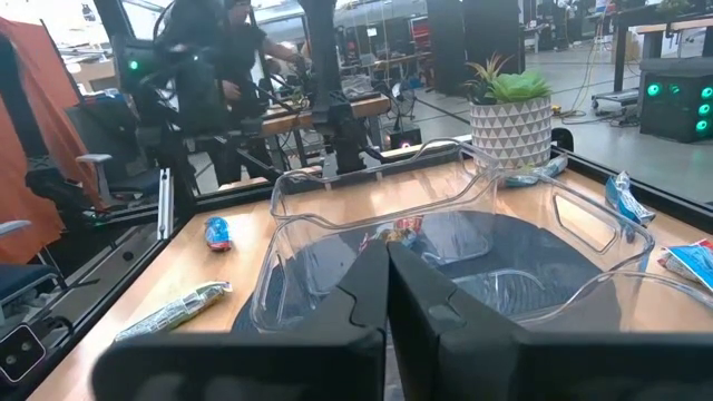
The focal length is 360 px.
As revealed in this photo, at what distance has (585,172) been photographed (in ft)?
1.869

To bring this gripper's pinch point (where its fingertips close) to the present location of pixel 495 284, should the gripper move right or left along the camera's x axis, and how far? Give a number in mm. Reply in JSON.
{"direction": "right", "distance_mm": 132}

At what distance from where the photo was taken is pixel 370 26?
397.7cm

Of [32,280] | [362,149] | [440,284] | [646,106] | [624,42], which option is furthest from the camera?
[624,42]

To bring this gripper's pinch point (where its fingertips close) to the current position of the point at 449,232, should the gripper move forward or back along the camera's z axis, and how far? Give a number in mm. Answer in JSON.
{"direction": "forward", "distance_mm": 326}

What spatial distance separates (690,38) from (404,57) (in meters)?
2.594

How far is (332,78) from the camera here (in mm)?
691

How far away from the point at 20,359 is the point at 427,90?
429.0 cm

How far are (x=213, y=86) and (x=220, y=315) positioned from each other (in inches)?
13.47

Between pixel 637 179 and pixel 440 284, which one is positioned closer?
pixel 440 284

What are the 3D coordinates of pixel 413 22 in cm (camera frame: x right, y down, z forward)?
(64.7, -195.3, 398.6)

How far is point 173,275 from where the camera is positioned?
1.732 ft

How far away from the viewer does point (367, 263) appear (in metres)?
0.084

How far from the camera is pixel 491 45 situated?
389.6 cm

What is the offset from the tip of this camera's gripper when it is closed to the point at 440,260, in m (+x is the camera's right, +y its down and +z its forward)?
(0.089, 0.053, 0.315)

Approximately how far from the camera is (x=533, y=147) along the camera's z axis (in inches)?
23.42

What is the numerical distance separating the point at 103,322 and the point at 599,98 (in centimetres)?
453.4

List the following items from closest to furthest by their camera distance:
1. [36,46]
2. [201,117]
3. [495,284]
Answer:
[495,284], [201,117], [36,46]

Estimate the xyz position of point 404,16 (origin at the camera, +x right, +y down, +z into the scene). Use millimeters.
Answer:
(546, -2019, 3968)

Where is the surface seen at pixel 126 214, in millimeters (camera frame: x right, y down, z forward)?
(-493, 33, 772)

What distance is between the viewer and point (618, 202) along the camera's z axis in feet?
1.420

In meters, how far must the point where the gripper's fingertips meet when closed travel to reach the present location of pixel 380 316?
0.047

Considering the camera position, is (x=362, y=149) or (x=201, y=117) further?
(x=362, y=149)

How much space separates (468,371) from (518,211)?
1.675 feet

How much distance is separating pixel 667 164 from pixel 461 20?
2.398 m

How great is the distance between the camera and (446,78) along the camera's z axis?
4.129 m

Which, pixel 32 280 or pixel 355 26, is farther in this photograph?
pixel 355 26
